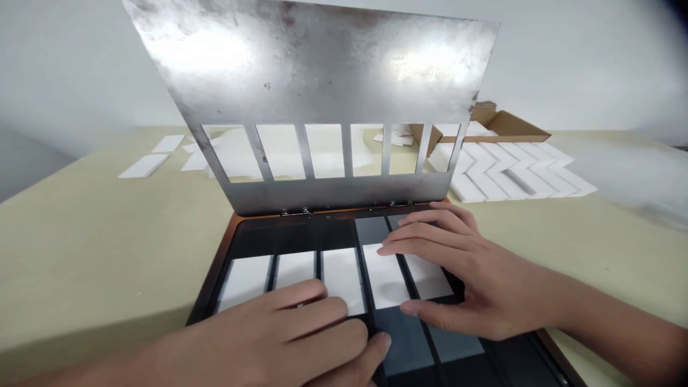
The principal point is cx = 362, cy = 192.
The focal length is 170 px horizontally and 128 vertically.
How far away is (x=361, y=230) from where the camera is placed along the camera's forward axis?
220 mm

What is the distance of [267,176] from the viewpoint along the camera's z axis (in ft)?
0.62

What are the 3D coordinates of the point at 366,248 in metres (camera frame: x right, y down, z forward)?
(0.005, 0.088, 0.201)

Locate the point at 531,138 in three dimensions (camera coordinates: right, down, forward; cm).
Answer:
(35.2, -15.1, 35.4)

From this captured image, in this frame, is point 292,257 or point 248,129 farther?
point 292,257

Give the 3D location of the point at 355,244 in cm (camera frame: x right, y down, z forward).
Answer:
(-0.9, 8.3, 20.4)

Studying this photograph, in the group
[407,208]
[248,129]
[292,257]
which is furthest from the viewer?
[407,208]

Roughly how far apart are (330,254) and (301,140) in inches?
6.58

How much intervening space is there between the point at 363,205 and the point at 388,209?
0.04 meters

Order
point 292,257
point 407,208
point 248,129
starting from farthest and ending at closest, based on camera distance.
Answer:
1. point 407,208
2. point 292,257
3. point 248,129

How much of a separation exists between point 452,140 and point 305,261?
1.223 ft

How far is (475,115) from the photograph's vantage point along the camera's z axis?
45.7 cm

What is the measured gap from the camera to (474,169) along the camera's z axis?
0.33 metres

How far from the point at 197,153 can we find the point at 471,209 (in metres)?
0.51

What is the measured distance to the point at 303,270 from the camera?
17.8 centimetres

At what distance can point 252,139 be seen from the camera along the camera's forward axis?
0.17 meters

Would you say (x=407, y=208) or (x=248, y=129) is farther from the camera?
(x=407, y=208)

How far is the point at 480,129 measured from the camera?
437mm

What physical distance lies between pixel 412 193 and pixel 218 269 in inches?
9.86

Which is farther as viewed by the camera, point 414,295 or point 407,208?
point 407,208

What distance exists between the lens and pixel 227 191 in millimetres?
193

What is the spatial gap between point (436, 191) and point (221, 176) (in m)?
0.27

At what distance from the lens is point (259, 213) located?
21.6cm
